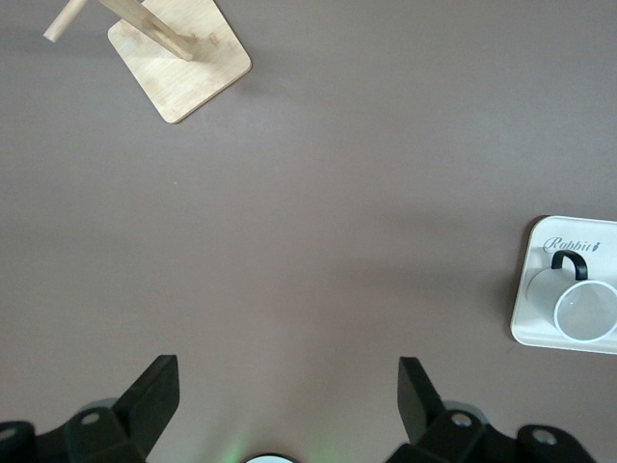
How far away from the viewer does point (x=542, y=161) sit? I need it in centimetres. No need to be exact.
57 centimetres

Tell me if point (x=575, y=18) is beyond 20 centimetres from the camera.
yes

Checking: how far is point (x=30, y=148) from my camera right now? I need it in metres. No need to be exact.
0.60 metres

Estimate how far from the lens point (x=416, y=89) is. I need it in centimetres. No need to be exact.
56 centimetres

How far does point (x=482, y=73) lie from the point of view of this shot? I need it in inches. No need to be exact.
22 inches

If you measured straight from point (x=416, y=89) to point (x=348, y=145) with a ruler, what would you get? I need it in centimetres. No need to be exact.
13 centimetres

